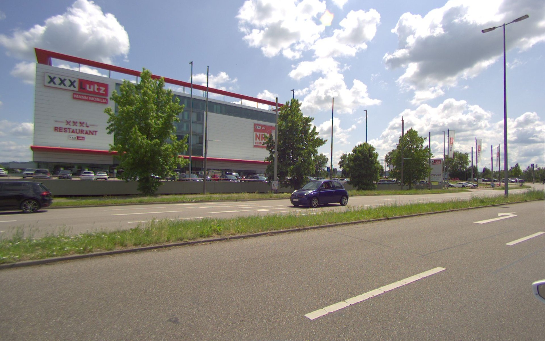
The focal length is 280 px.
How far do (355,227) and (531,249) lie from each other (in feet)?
11.9

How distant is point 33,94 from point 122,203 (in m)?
67.5

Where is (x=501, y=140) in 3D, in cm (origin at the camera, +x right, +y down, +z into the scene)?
(1596, -215, 1963)

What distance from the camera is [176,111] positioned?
23344mm

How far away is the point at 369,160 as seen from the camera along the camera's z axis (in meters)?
40.0

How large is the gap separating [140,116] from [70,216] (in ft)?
51.1

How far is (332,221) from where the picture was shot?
8.21m

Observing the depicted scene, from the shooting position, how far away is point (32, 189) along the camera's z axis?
12874 mm

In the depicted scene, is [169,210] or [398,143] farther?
[398,143]

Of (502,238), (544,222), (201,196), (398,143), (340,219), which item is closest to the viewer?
(502,238)

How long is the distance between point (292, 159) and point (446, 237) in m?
26.2

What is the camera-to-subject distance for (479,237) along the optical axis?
673cm

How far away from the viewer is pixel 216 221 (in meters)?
7.13

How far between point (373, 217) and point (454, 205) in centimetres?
622

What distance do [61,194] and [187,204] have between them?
10749 mm

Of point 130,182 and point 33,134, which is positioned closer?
point 130,182

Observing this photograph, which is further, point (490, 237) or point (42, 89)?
point (42, 89)

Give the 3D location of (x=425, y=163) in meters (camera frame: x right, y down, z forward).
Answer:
(24.47, -1.35, 45.21)

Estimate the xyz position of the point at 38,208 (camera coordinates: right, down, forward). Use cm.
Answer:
(-1100, 161, 1300)

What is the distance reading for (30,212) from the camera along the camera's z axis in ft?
39.1

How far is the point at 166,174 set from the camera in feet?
78.1

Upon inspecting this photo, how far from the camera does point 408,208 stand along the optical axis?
10814mm

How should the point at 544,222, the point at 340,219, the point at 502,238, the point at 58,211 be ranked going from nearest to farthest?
the point at 502,238 → the point at 340,219 → the point at 544,222 → the point at 58,211
